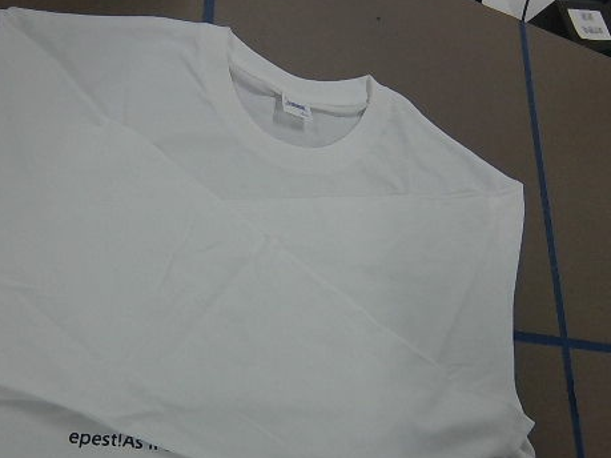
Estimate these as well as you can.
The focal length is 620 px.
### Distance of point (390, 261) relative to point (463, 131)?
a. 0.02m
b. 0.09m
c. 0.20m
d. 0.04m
c

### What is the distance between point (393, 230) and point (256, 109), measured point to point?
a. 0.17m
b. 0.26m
a

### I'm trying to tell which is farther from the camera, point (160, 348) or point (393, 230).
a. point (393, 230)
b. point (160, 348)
a

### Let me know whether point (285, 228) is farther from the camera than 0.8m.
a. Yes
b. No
b

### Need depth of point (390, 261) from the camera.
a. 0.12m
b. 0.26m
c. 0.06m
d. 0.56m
d

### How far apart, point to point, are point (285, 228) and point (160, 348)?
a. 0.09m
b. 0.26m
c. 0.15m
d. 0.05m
c

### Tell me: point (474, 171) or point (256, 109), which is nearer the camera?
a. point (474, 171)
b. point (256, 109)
b

